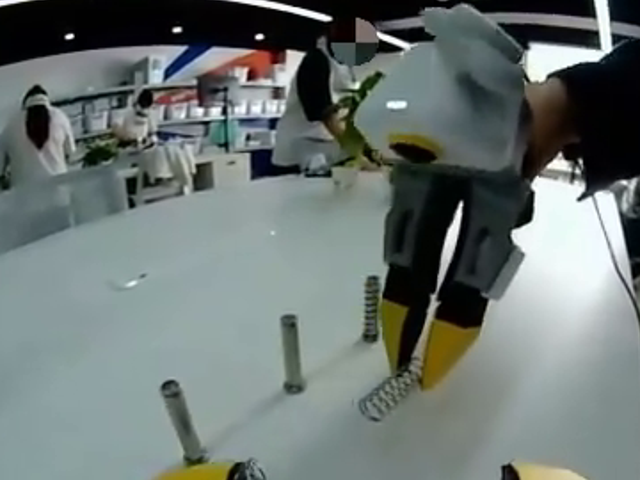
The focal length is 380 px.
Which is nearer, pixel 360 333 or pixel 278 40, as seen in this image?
pixel 360 333

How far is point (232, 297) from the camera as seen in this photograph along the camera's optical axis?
41.4cm

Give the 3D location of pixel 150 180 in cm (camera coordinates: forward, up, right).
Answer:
(230.7, 42.9, -112.9)

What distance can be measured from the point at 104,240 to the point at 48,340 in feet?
1.424

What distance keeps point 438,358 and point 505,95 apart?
14.0cm

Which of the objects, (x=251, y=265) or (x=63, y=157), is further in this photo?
(x=63, y=157)

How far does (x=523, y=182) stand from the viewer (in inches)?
6.73

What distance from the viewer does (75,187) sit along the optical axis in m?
0.932

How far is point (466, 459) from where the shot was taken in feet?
0.598

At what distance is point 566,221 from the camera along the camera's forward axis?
81.2 cm

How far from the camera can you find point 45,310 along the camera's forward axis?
395 millimetres

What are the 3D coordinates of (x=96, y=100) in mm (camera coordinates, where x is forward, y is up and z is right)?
(3241, 1548, -2333)

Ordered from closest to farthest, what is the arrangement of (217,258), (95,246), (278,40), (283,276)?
(283,276), (217,258), (95,246), (278,40)

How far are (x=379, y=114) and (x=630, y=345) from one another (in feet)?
1.148

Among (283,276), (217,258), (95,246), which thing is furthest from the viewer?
(95,246)

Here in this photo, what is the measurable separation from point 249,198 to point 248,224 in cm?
30.5

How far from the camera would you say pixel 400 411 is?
230 mm

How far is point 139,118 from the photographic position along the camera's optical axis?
3.021 metres

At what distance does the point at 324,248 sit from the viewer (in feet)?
1.904

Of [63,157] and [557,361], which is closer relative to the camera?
[557,361]

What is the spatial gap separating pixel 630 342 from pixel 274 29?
5.056m

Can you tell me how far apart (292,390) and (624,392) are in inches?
10.88

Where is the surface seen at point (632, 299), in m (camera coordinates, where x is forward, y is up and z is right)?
(0.379, -0.063, 0.426)
